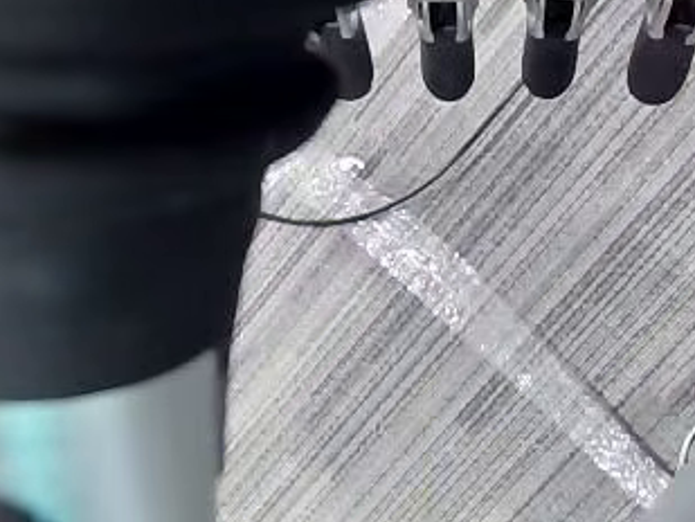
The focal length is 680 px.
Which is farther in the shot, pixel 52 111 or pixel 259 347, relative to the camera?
pixel 259 347

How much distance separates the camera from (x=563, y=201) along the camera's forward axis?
1.947 ft

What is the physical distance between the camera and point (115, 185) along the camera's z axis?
0.06 metres

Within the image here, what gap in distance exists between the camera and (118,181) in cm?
5.5

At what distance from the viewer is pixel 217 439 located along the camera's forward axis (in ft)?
0.26

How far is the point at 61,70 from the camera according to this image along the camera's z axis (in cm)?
5.0

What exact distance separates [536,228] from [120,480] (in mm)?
571

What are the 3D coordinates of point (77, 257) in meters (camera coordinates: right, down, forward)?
(-0.021, 0.000, 0.058)

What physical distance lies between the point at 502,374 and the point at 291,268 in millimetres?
240

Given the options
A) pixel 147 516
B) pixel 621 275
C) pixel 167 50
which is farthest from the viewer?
pixel 621 275

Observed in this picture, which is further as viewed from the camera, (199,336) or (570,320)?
(570,320)

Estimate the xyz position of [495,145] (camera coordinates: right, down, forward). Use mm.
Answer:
(138, -108, 619)

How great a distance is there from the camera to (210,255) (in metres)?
0.07

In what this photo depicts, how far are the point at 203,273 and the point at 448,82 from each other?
0.14 m

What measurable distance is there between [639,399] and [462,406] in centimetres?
16.1

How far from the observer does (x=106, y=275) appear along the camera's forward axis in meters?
0.06

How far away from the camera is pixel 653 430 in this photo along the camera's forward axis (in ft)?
1.86

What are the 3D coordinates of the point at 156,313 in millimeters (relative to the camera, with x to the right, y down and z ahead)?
(-17, 5, 64)

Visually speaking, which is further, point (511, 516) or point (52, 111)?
point (511, 516)

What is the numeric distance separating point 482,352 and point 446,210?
13.7cm

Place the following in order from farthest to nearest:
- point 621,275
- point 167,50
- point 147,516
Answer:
point 621,275 > point 147,516 > point 167,50

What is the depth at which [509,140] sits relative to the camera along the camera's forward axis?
0.61m

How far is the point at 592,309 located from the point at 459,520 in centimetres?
23.5
